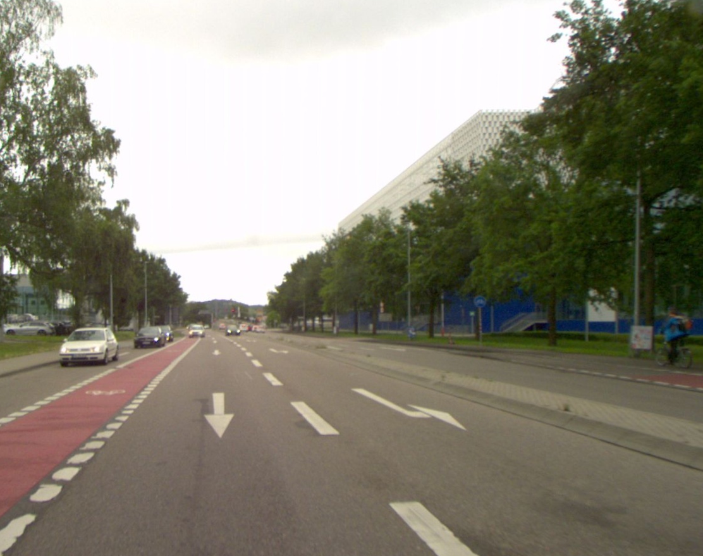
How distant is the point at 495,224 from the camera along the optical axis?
1672 inches

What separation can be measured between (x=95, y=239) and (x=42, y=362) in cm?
987

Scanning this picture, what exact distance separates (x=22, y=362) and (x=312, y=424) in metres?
16.4

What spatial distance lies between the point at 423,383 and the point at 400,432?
519cm

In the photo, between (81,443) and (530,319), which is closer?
(81,443)

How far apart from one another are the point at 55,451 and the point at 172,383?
26.6ft

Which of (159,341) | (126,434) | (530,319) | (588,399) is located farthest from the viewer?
(530,319)

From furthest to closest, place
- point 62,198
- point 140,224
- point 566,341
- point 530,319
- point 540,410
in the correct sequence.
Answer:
point 530,319 → point 140,224 → point 566,341 → point 62,198 → point 540,410

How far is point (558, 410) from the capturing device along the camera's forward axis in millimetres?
10628

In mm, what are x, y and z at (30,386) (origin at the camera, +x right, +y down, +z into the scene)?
(-8663, 2882, 13785)

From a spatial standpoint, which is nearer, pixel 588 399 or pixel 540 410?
pixel 540 410

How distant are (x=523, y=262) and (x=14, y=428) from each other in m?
33.1

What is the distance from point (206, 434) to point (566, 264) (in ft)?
86.9

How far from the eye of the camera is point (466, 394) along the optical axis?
1208 centimetres

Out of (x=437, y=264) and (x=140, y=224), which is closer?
(x=437, y=264)

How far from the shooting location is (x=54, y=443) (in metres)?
7.23

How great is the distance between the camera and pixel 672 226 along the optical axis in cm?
2907

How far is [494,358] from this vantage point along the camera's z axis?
92.1ft

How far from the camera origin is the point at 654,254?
30952 millimetres

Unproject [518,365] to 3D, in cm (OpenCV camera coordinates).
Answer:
(623, 360, 2525)

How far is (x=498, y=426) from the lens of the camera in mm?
9582

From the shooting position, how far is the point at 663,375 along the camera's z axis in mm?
20520

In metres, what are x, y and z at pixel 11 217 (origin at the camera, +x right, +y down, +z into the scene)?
(-19.17, -3.57, 29.27)
